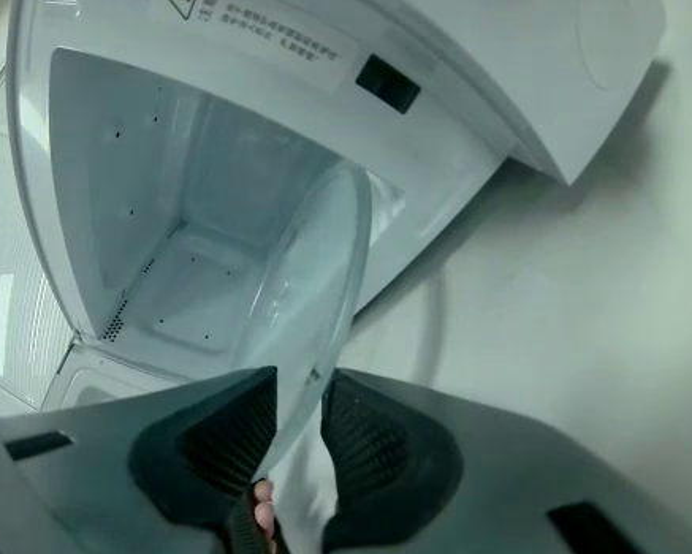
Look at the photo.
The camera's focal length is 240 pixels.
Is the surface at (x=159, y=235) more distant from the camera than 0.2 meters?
Yes
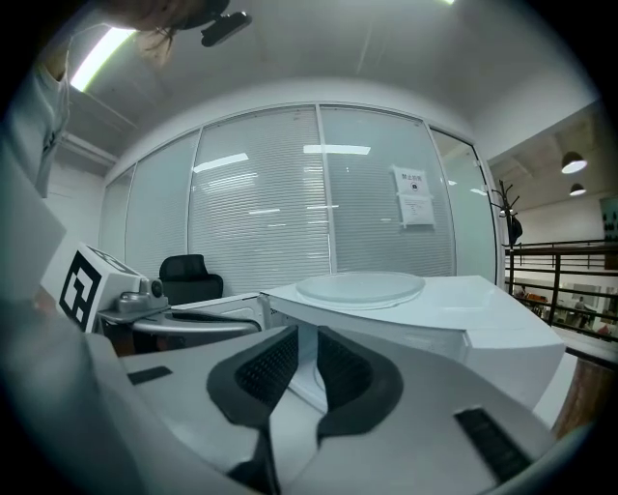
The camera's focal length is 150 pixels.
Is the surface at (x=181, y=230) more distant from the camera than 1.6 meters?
No
